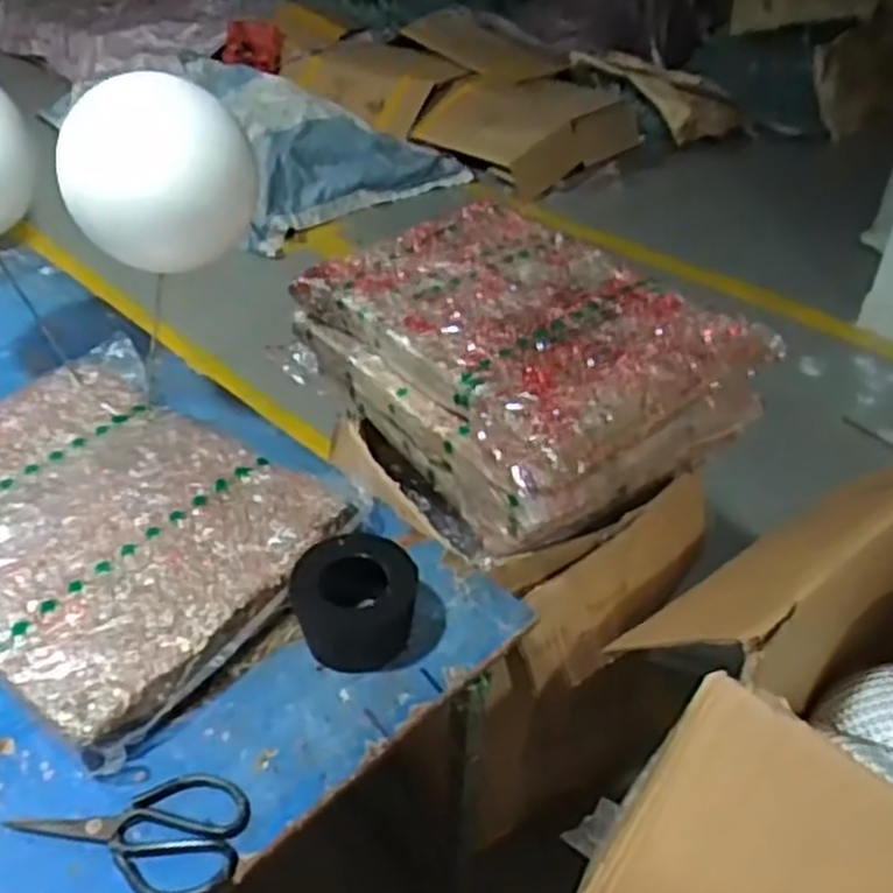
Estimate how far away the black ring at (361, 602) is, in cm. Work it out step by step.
Opposite edges: (353, 531), (353, 672)
True size ≈ 13.3 cm
Size in the image = 672 - 531 = 141 px
Focal length ≈ 850 px
Distance from the camera = focal length · true size / size in the image = 850 · 13.3 / 141 = 80.2 cm
